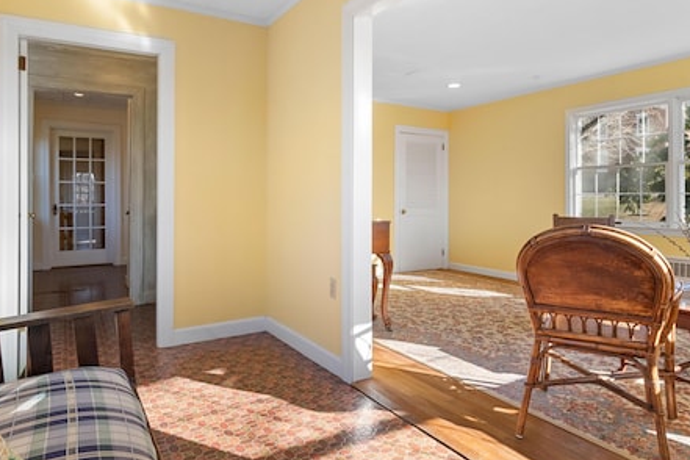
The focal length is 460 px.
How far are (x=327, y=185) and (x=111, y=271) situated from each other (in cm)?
484

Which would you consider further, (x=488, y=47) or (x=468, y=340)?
(x=488, y=47)

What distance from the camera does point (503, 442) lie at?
2024 millimetres

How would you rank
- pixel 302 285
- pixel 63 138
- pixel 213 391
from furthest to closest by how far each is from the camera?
pixel 63 138
pixel 302 285
pixel 213 391

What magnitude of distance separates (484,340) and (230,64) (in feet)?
9.25

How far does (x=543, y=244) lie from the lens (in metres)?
1.86

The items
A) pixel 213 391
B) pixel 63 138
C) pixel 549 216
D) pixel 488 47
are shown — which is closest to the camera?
pixel 213 391

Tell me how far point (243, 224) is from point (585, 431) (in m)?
2.58

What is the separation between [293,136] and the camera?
328 cm

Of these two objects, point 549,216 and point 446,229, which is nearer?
point 549,216

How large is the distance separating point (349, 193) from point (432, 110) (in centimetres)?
468

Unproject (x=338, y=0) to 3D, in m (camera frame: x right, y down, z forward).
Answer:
(-0.04, -1.38, 2.72)

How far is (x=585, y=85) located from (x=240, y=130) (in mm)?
4035

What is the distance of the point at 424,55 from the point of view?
173 inches

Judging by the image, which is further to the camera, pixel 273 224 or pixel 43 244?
pixel 43 244

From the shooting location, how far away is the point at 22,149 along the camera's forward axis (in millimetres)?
2903

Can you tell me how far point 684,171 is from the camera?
176 inches

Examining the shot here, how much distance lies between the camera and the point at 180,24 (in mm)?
3285

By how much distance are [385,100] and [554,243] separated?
495 centimetres

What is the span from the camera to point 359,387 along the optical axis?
8.61 ft

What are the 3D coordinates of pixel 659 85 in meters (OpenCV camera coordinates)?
(3.14, -1.45, 4.53)

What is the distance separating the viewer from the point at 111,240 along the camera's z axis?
23.6 feet

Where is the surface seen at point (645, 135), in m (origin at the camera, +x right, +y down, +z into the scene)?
(3.14, -0.99, 4.76)
